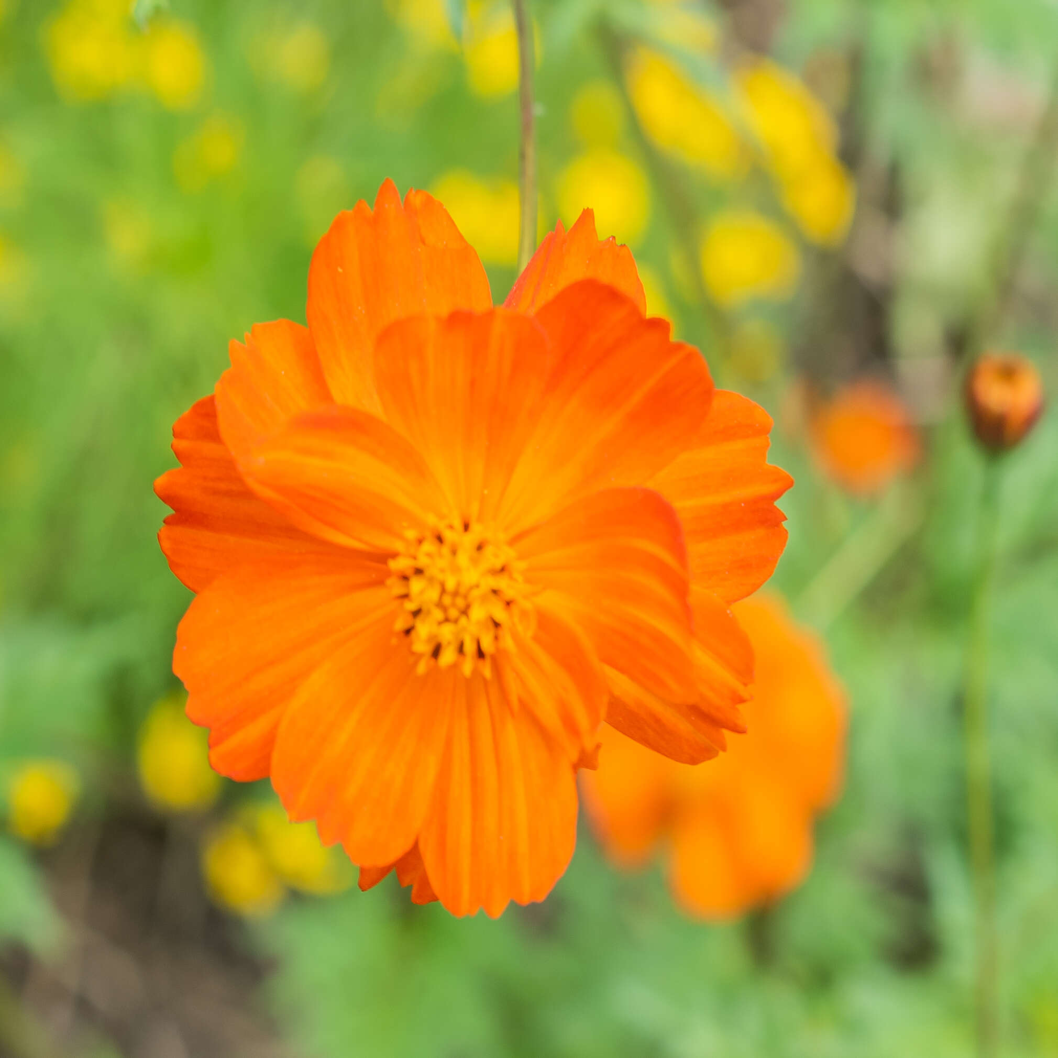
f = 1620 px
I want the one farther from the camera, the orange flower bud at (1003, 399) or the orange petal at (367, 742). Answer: The orange flower bud is the farther one.
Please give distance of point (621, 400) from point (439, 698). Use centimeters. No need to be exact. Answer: Straight line: 3 centimeters.
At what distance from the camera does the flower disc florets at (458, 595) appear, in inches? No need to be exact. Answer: About 6 inches.
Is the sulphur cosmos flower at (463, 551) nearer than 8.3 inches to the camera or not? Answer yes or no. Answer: yes
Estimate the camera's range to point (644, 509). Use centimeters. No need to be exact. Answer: That's 13 centimeters.
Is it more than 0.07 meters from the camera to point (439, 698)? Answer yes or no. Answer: yes
